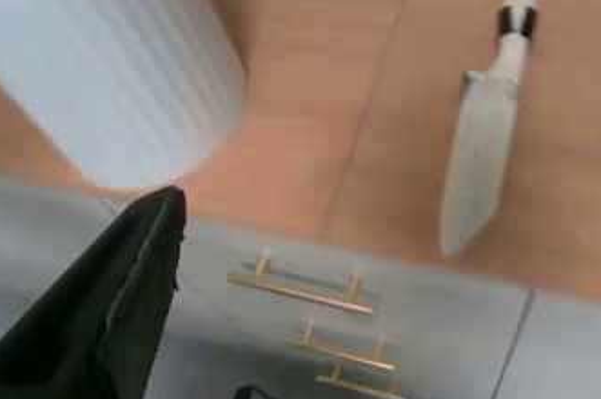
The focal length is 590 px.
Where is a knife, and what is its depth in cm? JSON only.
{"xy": [483, 133], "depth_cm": 41.0}
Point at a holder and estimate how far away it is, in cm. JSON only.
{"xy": [89, 31], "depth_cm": 33.3}
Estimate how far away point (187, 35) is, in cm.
39.5
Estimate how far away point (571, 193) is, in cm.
39.7
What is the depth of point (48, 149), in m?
0.460
